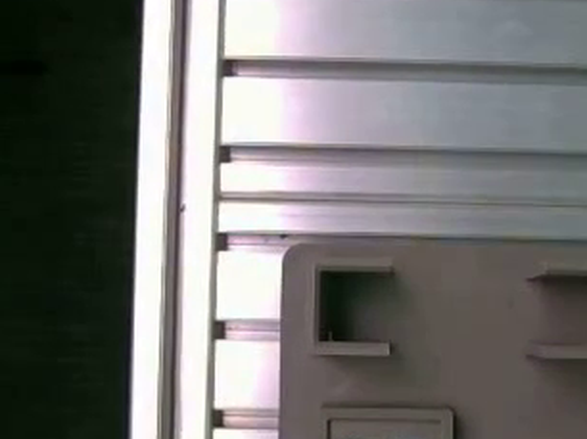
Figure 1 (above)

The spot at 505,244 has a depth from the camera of 338mm.
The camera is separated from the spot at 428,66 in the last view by 352mm.
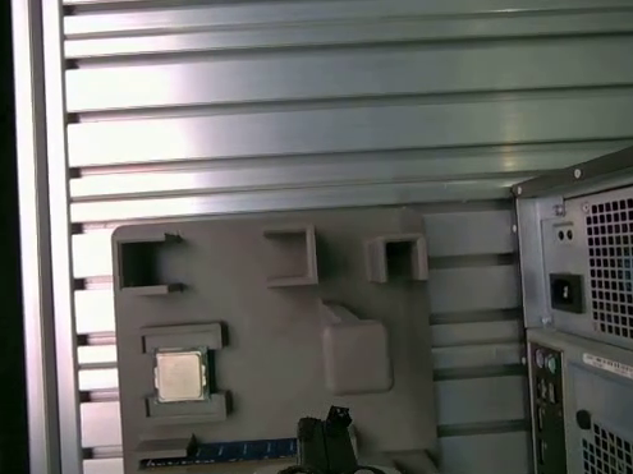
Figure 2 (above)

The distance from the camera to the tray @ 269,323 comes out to 353mm.
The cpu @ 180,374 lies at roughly 334mm from the camera.
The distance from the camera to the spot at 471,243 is 370mm.
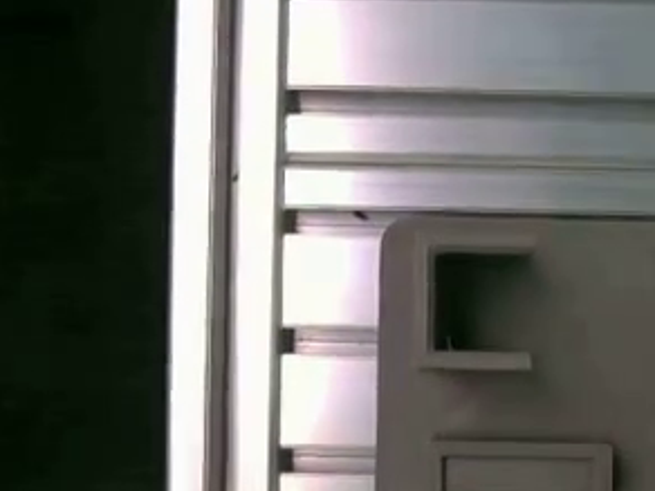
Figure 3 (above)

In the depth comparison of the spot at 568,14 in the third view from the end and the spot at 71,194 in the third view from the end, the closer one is the spot at 568,14 in the third view from the end.
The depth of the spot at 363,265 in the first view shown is 300mm.
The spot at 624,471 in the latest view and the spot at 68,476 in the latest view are 1043mm apart.
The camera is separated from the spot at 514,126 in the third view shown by 297mm.
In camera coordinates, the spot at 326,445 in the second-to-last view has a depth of 137mm.
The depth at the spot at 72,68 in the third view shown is 1246mm.
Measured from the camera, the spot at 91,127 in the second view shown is 360mm away.
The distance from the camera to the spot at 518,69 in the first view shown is 347mm.
